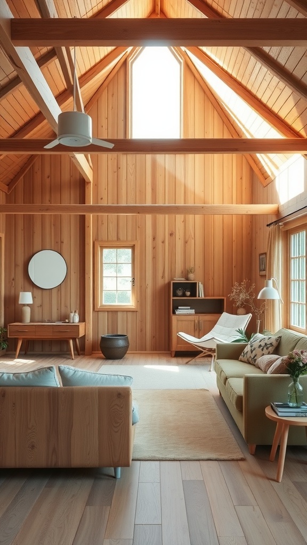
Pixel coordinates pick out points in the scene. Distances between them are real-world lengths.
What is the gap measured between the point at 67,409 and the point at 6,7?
2.72 metres

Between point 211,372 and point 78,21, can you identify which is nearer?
point 78,21

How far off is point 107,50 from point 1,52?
2720mm

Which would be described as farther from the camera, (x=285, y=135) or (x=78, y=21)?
(x=285, y=135)

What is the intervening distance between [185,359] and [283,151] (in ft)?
12.7

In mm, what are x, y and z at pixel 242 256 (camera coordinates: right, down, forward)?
(1629, -289, 8055)

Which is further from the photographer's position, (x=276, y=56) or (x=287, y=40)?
(x=276, y=56)

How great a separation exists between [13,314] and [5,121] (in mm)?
3601

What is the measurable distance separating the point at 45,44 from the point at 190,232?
206 inches

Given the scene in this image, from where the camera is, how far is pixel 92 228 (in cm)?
803

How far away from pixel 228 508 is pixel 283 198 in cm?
457

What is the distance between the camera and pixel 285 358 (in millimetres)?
3342

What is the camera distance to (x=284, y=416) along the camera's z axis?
2986 millimetres

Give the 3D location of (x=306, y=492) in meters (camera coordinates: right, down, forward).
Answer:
(0.95, 1.36, 2.72)

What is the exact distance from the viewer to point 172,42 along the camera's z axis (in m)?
3.16

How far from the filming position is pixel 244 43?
314cm

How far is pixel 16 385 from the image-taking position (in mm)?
2918

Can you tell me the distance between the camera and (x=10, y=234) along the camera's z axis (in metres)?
8.07

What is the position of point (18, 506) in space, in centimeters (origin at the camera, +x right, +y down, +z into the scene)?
(-78, 136, 255)

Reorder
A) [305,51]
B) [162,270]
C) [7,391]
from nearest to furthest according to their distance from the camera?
[7,391] → [305,51] → [162,270]

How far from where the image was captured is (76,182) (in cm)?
805

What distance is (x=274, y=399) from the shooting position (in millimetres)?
3330

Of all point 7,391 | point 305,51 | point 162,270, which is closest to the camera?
point 7,391
